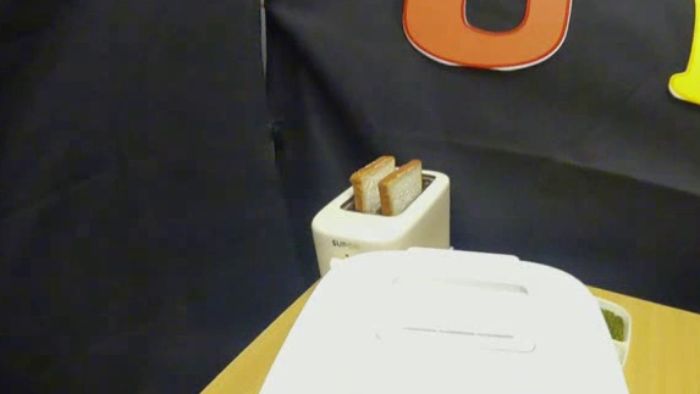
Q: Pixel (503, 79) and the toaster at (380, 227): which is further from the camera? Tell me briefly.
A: Pixel (503, 79).
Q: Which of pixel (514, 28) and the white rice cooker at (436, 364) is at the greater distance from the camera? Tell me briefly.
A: Pixel (514, 28) lies farther out.
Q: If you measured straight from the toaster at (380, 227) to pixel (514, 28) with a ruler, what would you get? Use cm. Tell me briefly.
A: Close to 42 centimeters.
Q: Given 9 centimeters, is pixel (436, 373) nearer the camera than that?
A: No
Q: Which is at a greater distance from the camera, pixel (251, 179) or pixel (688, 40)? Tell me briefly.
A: I'd go with pixel (251, 179).
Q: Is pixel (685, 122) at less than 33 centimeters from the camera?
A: No
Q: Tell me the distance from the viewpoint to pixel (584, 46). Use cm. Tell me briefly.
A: 48 centimeters or so.
